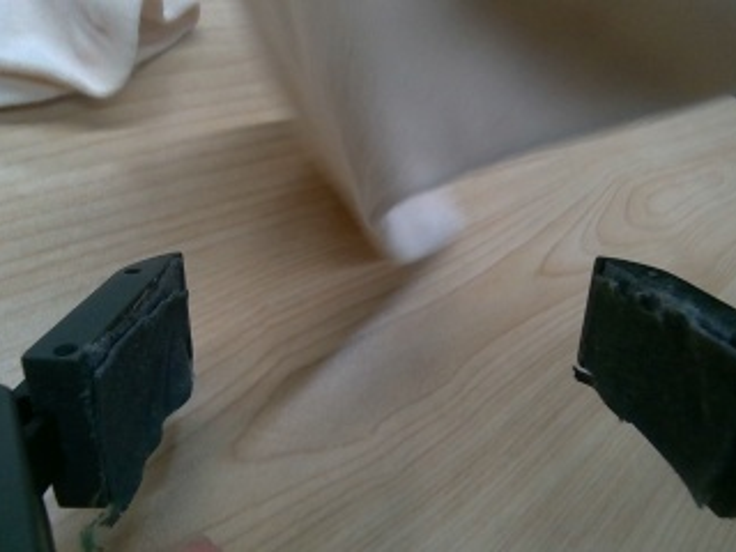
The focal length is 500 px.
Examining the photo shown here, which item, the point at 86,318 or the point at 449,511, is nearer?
the point at 86,318

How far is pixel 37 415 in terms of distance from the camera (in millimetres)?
62

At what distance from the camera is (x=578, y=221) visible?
8.47 inches

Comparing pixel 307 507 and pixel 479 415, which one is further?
pixel 479 415

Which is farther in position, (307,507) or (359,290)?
(359,290)

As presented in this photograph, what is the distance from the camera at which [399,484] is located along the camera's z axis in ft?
0.388

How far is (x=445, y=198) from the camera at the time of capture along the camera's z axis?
0.183 metres

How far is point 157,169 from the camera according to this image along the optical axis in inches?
5.43

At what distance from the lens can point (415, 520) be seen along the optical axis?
115mm

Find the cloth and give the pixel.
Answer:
(491, 104)

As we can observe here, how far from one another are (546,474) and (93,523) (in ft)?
0.363

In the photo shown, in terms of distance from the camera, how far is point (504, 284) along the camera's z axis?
0.173 m

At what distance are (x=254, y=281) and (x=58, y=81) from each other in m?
0.074

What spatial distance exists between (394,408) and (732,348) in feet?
0.254

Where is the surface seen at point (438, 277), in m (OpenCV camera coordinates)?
(0.022, 0.000, 0.162)

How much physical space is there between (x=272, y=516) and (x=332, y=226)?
8.4 centimetres

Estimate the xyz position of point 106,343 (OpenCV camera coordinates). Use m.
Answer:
(-0.036, 0.009, 0.066)

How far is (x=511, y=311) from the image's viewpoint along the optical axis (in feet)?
0.548
